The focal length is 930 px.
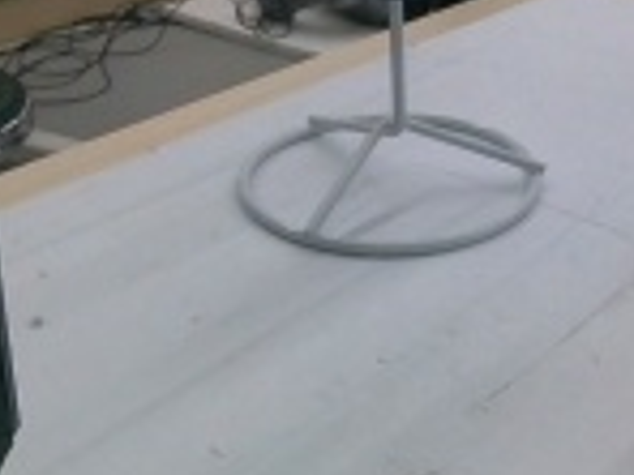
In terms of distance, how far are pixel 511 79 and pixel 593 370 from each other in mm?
265

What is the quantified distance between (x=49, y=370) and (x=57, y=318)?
0.100 feet

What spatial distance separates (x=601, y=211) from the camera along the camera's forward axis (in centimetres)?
39.0

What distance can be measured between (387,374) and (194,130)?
22.4 cm

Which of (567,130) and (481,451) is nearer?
(481,451)

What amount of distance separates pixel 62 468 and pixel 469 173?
22.9 centimetres

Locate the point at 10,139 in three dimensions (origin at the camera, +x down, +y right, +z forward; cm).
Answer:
(-12.1, -37.1, 114.2)

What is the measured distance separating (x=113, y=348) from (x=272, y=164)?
147 millimetres

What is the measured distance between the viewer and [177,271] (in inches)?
14.33

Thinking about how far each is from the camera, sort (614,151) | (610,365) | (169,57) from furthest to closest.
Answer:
1. (169,57)
2. (614,151)
3. (610,365)

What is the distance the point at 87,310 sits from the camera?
0.35 m

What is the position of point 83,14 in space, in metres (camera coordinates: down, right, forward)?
(-0.683, -0.710, 2.847)

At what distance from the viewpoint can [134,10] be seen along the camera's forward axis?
9.567 feet

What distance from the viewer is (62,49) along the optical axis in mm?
2656

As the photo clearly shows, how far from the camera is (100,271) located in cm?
36.7

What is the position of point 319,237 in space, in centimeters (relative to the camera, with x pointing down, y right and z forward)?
(0.0, 0.1, 37.3)

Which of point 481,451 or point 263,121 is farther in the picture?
point 263,121

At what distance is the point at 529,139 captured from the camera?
457mm

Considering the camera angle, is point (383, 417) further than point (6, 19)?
No

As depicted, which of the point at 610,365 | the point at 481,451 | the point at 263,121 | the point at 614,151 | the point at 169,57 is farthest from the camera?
the point at 169,57

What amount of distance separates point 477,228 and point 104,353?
0.500 ft

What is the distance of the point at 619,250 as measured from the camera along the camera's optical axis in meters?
0.36

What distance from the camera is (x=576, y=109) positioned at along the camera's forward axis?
48.6 cm
